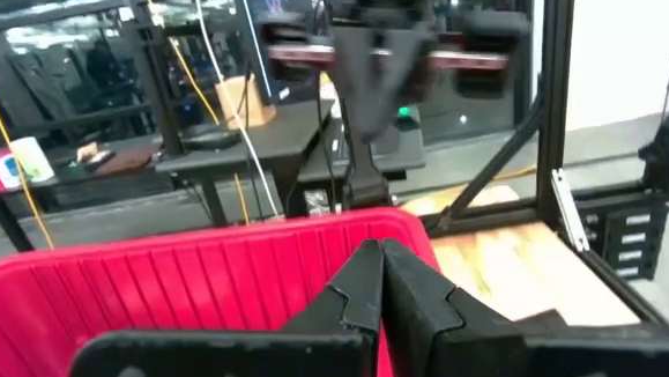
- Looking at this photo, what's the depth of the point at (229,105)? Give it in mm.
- The point at (229,105) lies at roughly 1247mm from the camera.
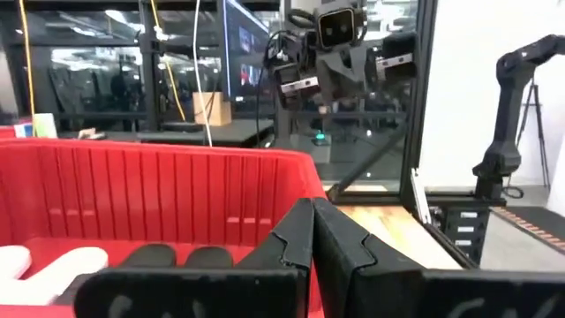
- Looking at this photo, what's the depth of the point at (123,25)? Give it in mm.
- The point at (123,25) lies at roughly 3271mm from the camera.
